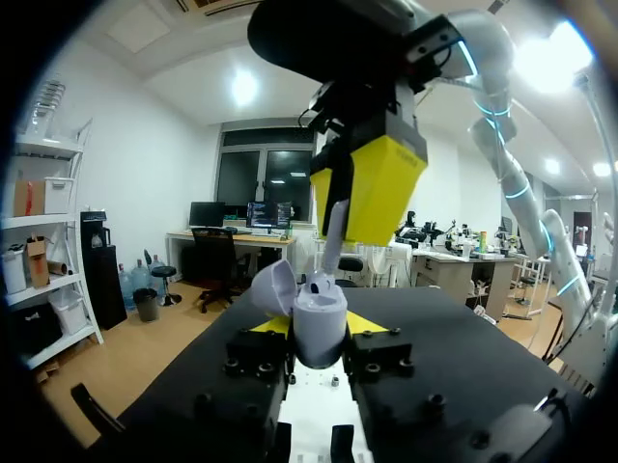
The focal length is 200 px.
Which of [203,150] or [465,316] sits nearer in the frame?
[465,316]

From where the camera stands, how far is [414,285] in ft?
5.630

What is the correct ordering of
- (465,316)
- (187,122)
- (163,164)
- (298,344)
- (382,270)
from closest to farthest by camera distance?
(298,344)
(465,316)
(382,270)
(163,164)
(187,122)

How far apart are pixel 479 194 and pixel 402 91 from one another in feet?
11.791

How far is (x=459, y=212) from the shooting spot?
100.06 inches

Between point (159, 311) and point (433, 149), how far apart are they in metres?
4.070

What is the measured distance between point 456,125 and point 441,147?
444 millimetres

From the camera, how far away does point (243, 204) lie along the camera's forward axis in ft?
10.142

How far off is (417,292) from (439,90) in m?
2.254

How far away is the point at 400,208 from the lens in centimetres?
7.1

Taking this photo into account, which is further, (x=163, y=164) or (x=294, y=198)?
(x=294, y=198)

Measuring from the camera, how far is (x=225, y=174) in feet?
10.087

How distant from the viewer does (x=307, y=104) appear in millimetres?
2323

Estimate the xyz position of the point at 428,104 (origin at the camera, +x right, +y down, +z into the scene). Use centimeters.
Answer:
(137.0, -163.7, 186.4)

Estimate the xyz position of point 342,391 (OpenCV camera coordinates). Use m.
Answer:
(0.032, 0.209, 0.214)

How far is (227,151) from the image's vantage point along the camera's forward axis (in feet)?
9.899

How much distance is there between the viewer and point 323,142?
2.787m

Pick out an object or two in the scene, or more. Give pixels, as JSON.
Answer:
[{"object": "lid", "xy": [274, 286]}, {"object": "small white earbud", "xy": [331, 252]}]
